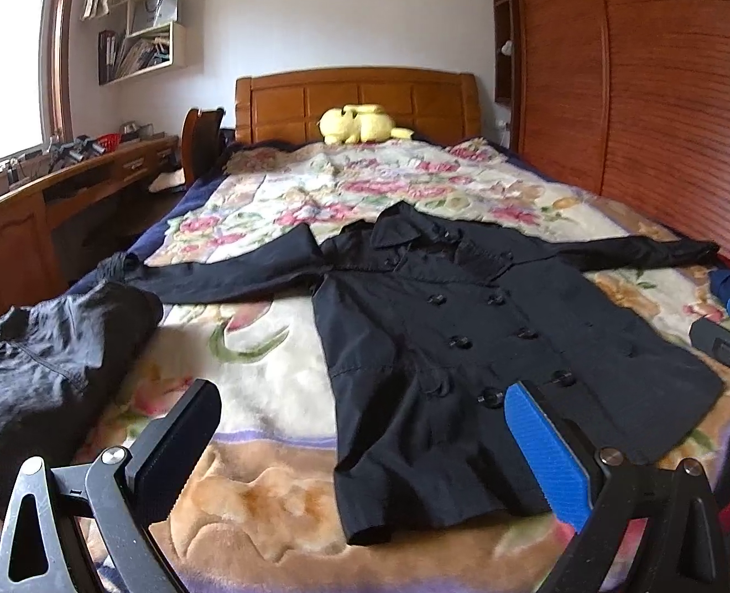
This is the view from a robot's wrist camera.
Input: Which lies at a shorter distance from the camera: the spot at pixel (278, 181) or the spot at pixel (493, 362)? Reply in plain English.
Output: The nearer one is the spot at pixel (493, 362).
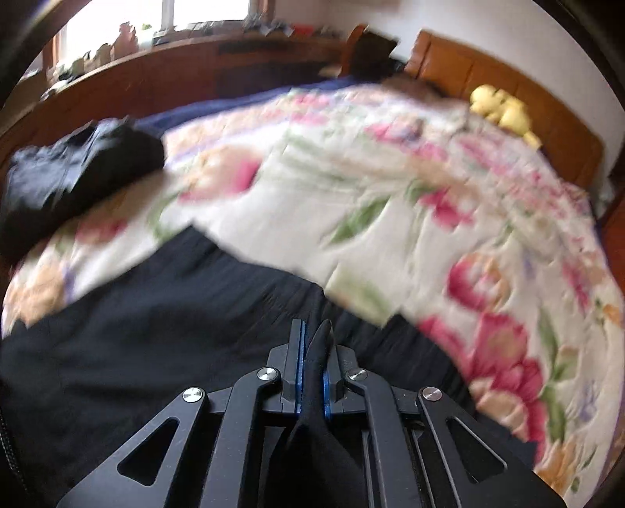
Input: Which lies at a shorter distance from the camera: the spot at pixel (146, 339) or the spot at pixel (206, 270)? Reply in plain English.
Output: The nearer one is the spot at pixel (146, 339).
